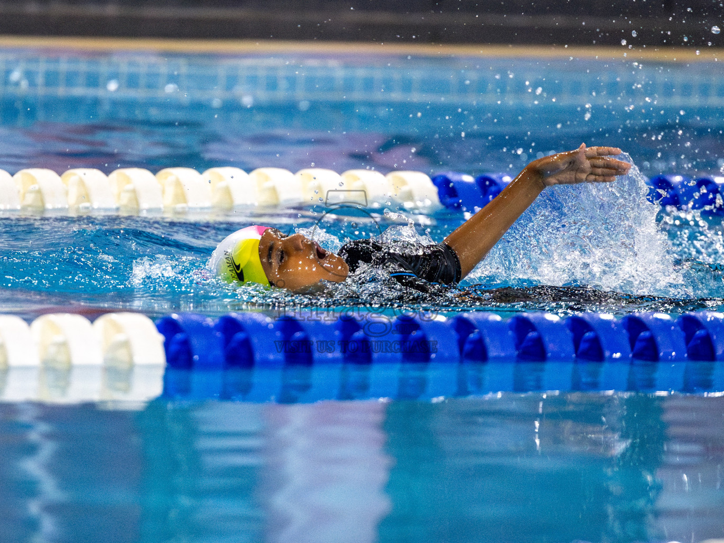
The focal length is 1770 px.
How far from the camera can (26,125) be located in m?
14.5

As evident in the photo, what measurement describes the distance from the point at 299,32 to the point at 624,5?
4.04 meters

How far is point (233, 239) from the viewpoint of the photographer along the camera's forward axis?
578 cm

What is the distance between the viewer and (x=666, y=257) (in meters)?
6.76

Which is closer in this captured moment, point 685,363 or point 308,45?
point 685,363

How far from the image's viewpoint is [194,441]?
151 inches

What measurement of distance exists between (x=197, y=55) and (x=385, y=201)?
10303 mm

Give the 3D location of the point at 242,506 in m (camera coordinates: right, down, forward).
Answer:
(-0.22, 0.42, 3.20)

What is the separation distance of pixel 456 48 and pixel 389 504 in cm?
1858

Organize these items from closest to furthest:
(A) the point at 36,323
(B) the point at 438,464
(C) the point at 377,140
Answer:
(B) the point at 438,464 → (A) the point at 36,323 → (C) the point at 377,140

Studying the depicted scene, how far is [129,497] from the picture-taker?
3258 millimetres

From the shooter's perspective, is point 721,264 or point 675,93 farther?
point 675,93

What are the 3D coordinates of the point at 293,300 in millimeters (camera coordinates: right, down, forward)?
(-218, 92, 5636)

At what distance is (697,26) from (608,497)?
19041mm

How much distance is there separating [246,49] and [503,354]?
52.9 feet

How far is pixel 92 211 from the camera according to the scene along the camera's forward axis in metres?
9.21

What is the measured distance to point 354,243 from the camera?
616 centimetres

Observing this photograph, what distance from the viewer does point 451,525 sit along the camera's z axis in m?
3.15

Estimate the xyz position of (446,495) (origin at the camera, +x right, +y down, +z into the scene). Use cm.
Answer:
(16, 43, 339)

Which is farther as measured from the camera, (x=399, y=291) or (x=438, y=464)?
(x=399, y=291)

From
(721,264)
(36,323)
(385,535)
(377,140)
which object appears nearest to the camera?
(385,535)

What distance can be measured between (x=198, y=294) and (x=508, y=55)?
1527 cm

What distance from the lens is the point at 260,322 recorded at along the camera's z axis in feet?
16.9
